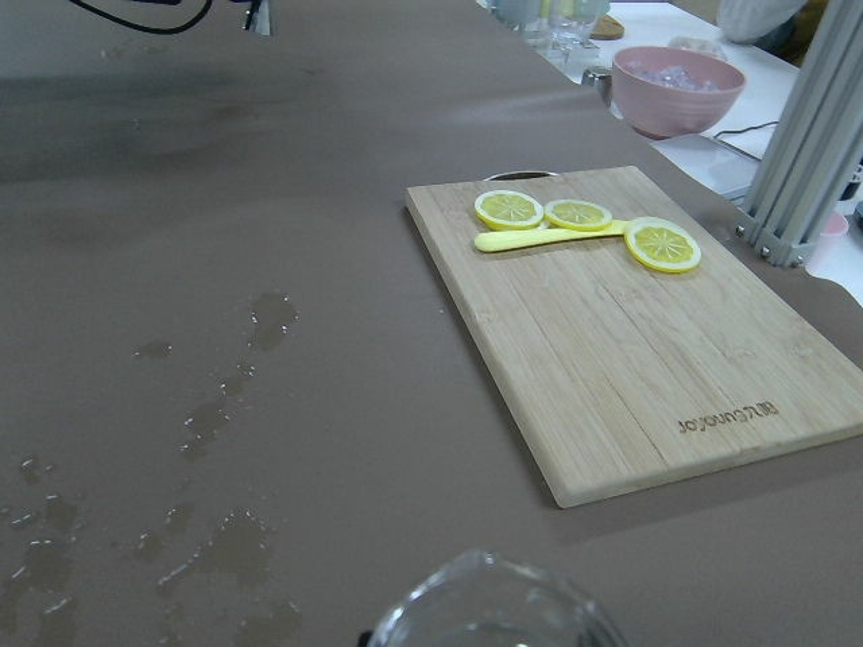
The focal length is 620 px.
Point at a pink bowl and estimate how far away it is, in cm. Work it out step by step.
Position in the image: (661, 111)
Opposite edges: (614, 92), (739, 92)
Span in pixels = 739 − 614 = 125 px
Real span ≈ 17.2 cm
Depth = focal length × real span / span in pixels = 620 × 17.2 / 125 = 85.3 cm
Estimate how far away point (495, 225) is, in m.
0.512
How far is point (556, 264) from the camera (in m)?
0.485
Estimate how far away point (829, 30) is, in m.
0.447
